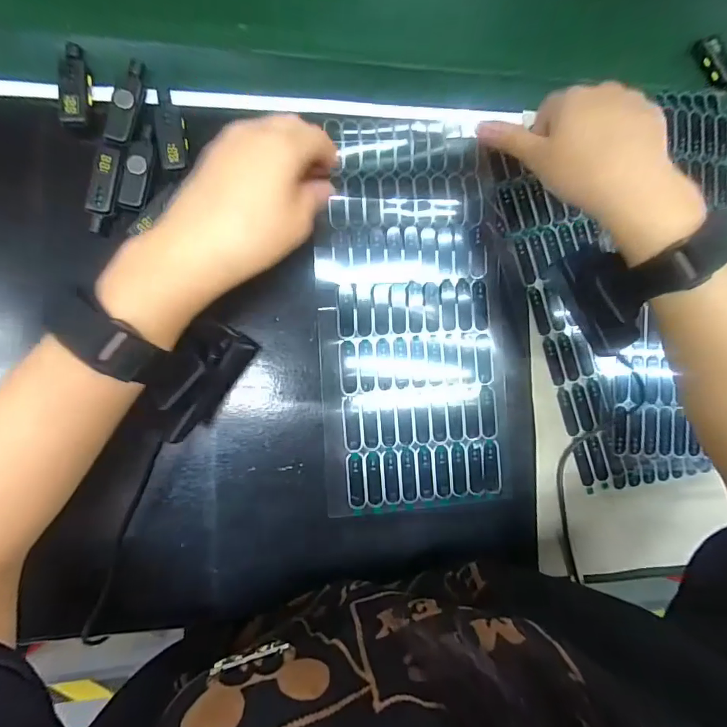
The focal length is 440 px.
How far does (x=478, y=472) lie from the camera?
335mm

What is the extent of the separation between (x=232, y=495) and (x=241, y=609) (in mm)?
76

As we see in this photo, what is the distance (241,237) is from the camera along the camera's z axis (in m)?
0.207

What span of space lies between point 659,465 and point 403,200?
0.295 meters

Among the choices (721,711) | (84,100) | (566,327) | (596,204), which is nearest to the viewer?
(721,711)

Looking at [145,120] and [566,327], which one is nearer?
[145,120]

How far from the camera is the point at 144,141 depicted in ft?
0.964

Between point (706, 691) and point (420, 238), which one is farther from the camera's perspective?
point (420, 238)

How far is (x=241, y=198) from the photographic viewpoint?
20.3cm

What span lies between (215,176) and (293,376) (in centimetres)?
14.9

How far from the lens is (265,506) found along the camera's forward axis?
311 millimetres

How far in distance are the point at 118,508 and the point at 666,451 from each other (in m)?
0.409

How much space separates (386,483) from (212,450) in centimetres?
12.7

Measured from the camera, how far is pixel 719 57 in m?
0.378

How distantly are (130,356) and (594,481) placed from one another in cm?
33.9

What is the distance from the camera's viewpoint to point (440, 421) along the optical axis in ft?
1.088

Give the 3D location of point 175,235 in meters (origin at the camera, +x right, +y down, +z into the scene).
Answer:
(-0.088, -0.060, 0.203)

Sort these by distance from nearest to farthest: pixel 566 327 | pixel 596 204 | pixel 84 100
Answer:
pixel 596 204
pixel 84 100
pixel 566 327

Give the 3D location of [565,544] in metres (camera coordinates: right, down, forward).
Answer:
(0.156, 0.140, 0.336)

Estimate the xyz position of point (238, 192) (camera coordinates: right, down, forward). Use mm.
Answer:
(-58, -79, 202)

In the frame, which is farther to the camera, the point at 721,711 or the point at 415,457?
the point at 415,457

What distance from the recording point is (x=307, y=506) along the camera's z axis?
31.3 centimetres

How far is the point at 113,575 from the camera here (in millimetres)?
283
